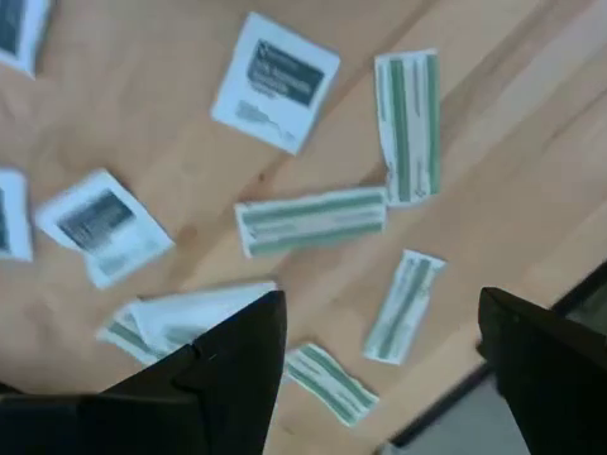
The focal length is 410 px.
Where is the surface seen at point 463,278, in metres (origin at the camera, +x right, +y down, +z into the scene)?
(0.113, 0.036, 0.278)

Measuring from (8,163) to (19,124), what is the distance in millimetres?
22

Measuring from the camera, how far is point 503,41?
217 millimetres

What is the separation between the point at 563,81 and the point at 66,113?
27.4cm

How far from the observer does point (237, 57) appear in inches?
8.29

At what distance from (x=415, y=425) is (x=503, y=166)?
0.225 m

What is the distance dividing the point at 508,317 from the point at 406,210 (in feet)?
0.563

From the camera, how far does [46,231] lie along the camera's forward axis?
9.32 inches

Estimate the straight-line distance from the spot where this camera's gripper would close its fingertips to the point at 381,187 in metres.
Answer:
0.147

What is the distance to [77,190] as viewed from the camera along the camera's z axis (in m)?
0.230

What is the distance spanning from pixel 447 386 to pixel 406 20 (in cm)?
26.7

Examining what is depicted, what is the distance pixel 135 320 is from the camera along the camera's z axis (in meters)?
0.265

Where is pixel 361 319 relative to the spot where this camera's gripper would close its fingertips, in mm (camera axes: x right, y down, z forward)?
(20, 44, 176)

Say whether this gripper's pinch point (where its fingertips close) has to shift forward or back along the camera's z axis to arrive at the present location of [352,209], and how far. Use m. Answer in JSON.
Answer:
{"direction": "forward", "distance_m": 0.142}

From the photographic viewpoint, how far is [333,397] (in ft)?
1.014

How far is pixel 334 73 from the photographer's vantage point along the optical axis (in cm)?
21.7

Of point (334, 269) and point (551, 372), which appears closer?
point (551, 372)

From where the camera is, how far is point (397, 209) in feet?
0.828

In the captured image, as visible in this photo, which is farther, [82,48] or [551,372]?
[82,48]

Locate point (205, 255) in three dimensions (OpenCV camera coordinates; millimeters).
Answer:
(-58, 17, 253)

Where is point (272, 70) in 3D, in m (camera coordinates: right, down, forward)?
(-0.015, -0.081, 0.214)

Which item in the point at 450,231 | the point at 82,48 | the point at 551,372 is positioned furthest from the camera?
the point at 450,231

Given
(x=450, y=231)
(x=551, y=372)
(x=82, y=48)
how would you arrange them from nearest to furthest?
(x=551, y=372) < (x=82, y=48) < (x=450, y=231)

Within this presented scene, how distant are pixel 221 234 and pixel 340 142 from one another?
8.8 cm

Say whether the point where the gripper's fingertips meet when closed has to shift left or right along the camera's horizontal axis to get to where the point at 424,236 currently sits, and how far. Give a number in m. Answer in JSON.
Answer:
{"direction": "right", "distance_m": 0.059}

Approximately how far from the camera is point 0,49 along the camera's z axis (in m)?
0.201
